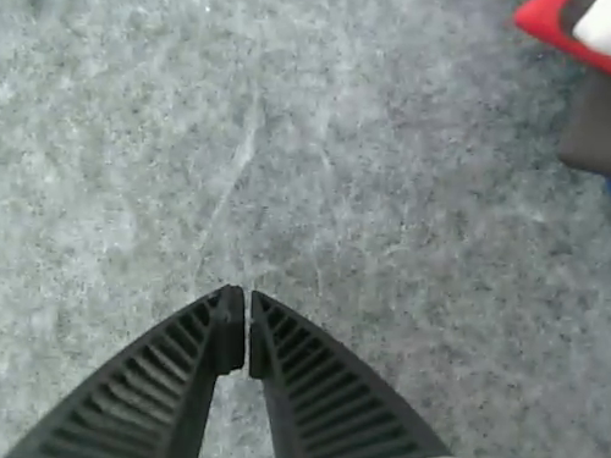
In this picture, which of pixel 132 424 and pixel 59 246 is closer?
pixel 132 424

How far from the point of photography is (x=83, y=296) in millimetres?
139

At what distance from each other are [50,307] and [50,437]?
0.212 feet

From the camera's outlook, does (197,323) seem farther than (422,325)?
No

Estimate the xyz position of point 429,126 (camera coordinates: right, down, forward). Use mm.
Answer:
(31, -26, 141)

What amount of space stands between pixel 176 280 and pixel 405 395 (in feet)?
0.208

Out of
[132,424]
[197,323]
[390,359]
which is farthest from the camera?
[390,359]

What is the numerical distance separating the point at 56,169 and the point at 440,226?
0.100 metres

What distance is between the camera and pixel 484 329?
0.137 meters

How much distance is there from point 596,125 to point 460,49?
4.4 cm

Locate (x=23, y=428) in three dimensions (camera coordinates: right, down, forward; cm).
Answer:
(-7.1, 5.0, 13.7)

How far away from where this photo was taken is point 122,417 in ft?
0.290

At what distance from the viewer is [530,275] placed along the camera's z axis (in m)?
0.137

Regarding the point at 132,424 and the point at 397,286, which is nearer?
the point at 132,424

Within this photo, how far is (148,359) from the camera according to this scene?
0.103 meters

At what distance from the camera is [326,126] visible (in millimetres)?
141

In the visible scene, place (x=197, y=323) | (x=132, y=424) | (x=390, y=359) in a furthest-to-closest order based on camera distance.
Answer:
(x=390, y=359), (x=197, y=323), (x=132, y=424)

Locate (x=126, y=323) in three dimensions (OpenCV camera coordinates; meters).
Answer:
(-0.045, 0.024, 0.139)

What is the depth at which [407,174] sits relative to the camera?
14.0 centimetres

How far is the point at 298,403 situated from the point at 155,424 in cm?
2.4

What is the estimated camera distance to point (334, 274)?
139 mm

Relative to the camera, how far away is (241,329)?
123 mm
